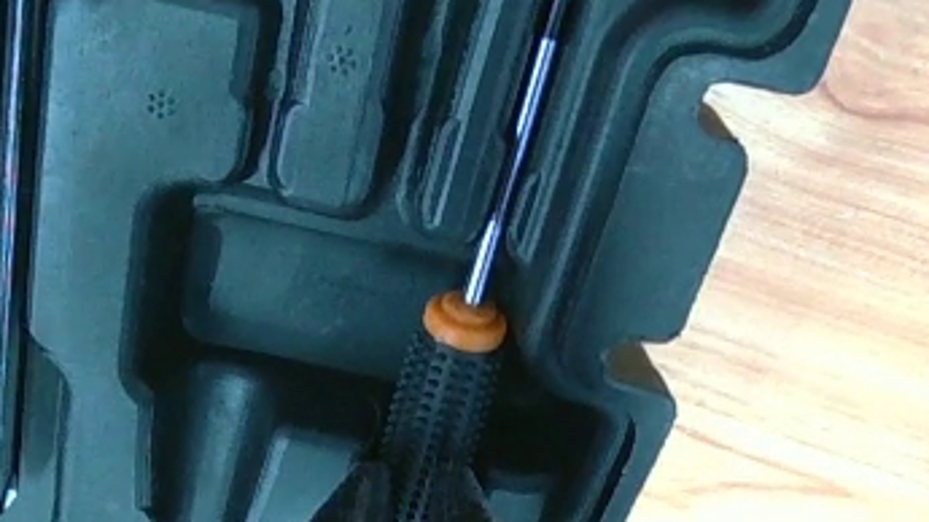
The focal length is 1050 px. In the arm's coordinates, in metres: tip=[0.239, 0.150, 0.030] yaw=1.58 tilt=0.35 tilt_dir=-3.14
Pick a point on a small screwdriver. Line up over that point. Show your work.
Small screwdriver: at (445, 399)
Where the gripper would land: (415, 395)
Offset right in the image: about 0.005 m
Offset up in the image: about 0.015 m
Image right, in the arm's axes = (cos(yaw), sin(yaw)) = (cos(1.58), sin(1.58)) = (-0.009, 1.000)
Image up, in the arm's axes = (-sin(yaw), cos(yaw)) = (-1.000, -0.009)
Move = offset right * image right + offset up * image up = 0.005 * (-0.009, 1.000) + 0.015 * (-1.000, -0.009) = (-0.015, 0.005) m
Goal = tip + move = (0.239, 0.150) + (-0.015, 0.005) = (0.224, 0.155) m
Distance to move = sqrt((-0.015)^2 + 0.005^2) = 0.016 m
Lined up already (within 0.02 m)? 0.016 < 0.02, so yes
